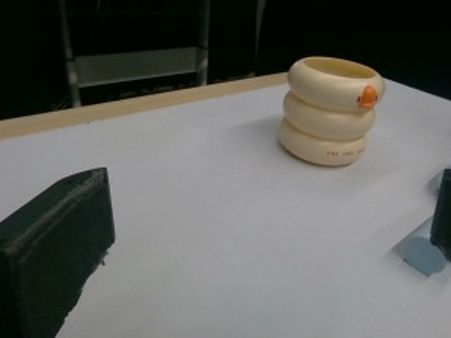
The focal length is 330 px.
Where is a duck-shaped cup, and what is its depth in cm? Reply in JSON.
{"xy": [337, 86], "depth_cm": 31.3}
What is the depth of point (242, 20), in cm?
234.0
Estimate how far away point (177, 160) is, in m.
0.342
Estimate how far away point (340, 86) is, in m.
0.313
